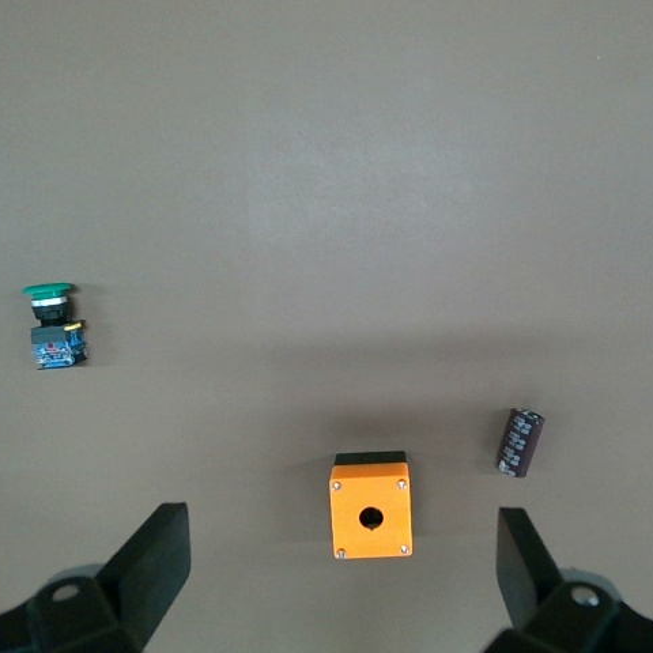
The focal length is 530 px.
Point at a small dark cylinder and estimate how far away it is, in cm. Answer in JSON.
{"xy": [521, 441], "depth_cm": 50.5}
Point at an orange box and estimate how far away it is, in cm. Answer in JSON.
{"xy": [370, 508], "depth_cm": 48.6}
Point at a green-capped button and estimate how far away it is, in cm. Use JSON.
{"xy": [51, 328], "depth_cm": 48.3}
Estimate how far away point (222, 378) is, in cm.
51.9
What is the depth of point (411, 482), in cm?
53.9
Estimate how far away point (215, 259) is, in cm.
50.1
